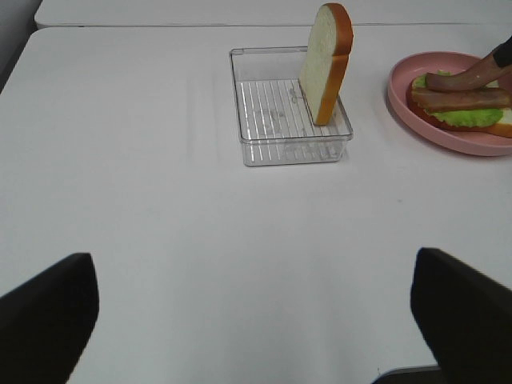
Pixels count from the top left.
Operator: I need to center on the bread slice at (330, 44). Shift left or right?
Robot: right
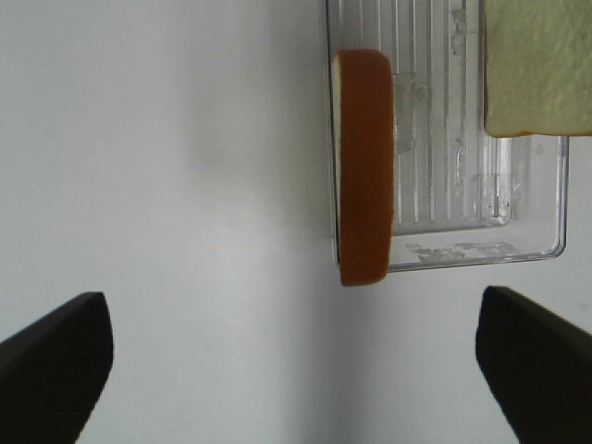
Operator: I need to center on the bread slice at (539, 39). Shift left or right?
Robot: right
